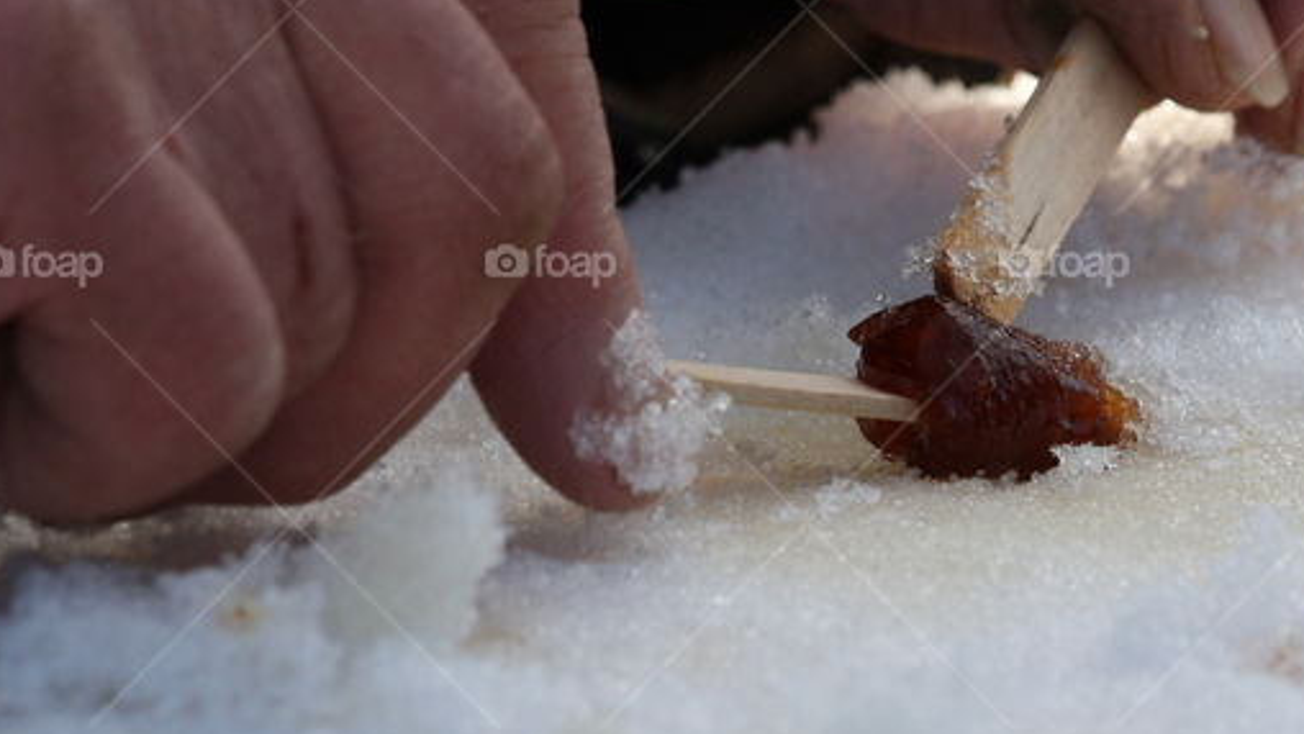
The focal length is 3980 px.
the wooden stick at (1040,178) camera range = 0.406 m.
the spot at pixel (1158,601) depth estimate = 0.327 m.
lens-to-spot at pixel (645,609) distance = 0.332 m.
